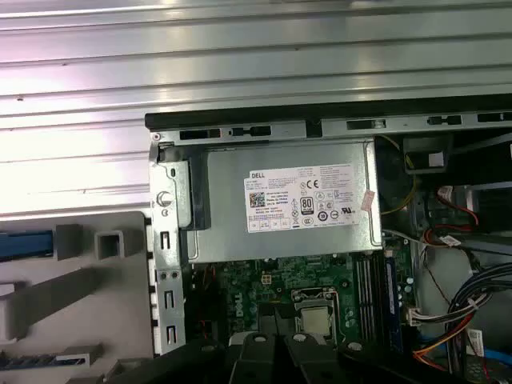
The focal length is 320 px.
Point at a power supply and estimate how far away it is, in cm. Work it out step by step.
Location: (292, 201)
Edge pixels: (277, 142), (285, 256)
Size in the image = sqrt((285 - 277)^2 + (256 - 142)^2) = 114 px
Actual size: about 7.9 cm
Distance = focal length * actual size / size in the image = 320 * 7.9 / 114 = 22.2 cm
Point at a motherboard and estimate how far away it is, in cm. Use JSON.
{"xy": [312, 297], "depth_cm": 35.8}
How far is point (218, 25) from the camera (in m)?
0.382
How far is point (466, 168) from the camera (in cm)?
28.9
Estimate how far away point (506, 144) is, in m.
0.245
